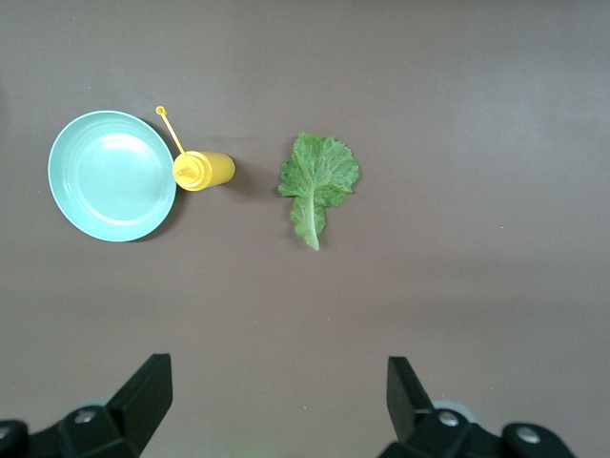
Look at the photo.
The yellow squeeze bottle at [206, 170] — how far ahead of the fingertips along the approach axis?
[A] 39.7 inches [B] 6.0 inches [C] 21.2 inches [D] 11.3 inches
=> D
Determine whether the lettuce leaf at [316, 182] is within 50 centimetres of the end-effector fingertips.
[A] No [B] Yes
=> B
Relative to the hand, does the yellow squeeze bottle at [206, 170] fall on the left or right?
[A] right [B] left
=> B
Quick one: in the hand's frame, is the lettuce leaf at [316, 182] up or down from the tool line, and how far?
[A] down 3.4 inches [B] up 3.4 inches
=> B
